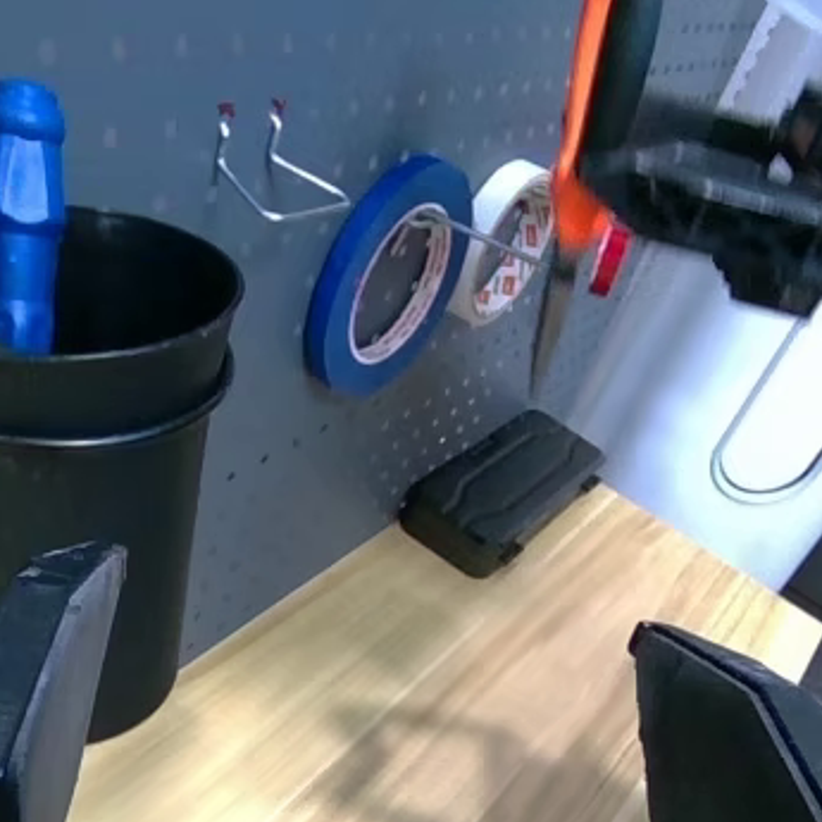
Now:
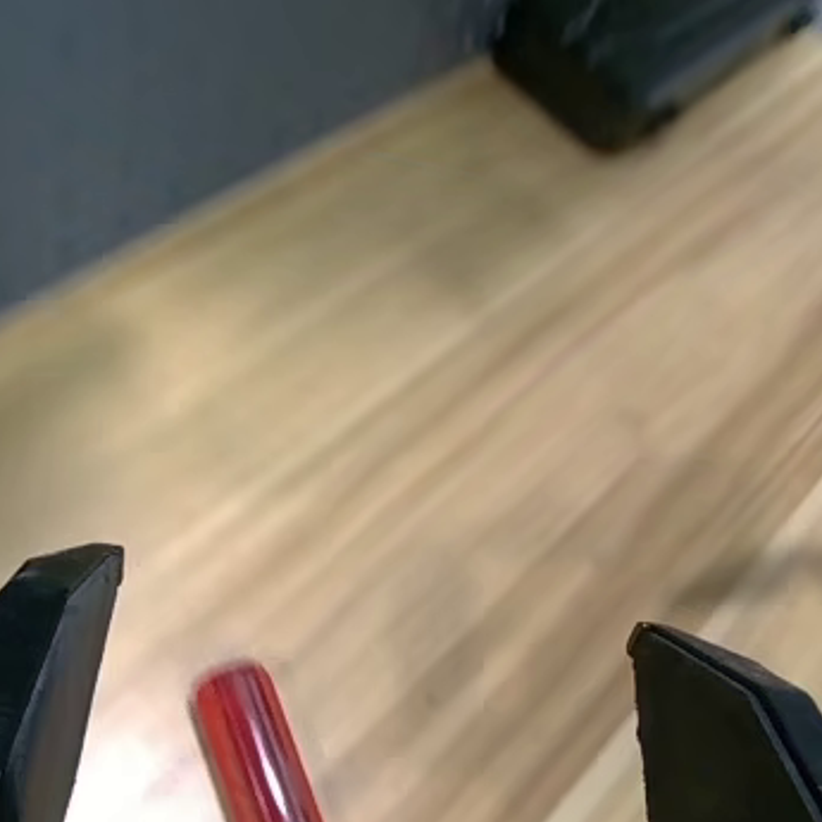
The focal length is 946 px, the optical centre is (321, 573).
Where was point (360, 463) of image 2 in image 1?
[348, 783]
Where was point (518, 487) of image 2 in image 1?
[449, 790]
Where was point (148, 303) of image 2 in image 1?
[206, 693]
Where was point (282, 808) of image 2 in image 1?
out of view
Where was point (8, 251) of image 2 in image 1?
hidden
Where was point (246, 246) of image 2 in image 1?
[261, 653]
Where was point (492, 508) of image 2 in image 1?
[434, 805]
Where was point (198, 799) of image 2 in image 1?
out of view
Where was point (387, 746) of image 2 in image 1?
out of view
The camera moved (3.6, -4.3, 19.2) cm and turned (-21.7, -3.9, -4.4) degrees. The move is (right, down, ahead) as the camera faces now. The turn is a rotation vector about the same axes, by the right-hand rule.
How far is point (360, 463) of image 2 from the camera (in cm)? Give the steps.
In image 1: (348, 783)
Lens distortion: small
Without the rotation = (348, 783) rotated by (21.7, 3.9, 4.4) degrees = (410, 424)
Parallax in x = 410 − 360 = 50 px
Pixels from centre = 410 − 321 = 89 px
Depth = (focal length × move right − pixels from centre × move ahead) ÷ parallax = (946 × 3.6 − 89 × 19.2) ÷ 50 = (3405.6 − 1708.8) ÷ 50 = 1696.8 ÷ 50 = 33.9 cm
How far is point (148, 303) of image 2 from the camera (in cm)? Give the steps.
In image 1: (206, 693)
Lens distortion: small
Without the rotation = (206, 693) rotated by (21.7, 3.9, 4.4) degrees = (275, 322)
Parallax in x = 275 − 148 = 127 px
Pixels from centre = 275 − 321 = -46 px
Depth = (focal length × move right − pixels from centre × move ahead) ÷ parallax = (946 × 3.6 − (-46) × 19.2) ÷ 127 = (3405.6 − (-883.2)) ÷ 127 = 4288.8 ÷ 127 = 33.8 cm
